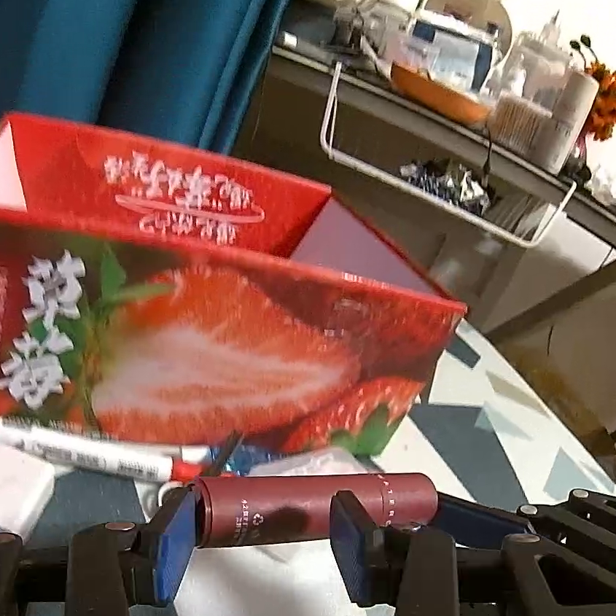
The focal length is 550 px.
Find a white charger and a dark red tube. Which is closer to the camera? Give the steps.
White charger: at (5, 490), depth ≈ 22.6 cm
Dark red tube: at (315, 509), depth ≈ 15.8 cm
Compare the depths: 15.8 < 22.6
Answer: dark red tube
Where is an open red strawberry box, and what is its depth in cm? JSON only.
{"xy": [191, 348], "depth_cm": 28.5}
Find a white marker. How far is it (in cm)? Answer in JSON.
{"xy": [96, 453], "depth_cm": 28.2}
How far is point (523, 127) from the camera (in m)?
0.652
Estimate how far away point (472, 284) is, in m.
1.266
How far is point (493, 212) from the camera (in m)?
0.746
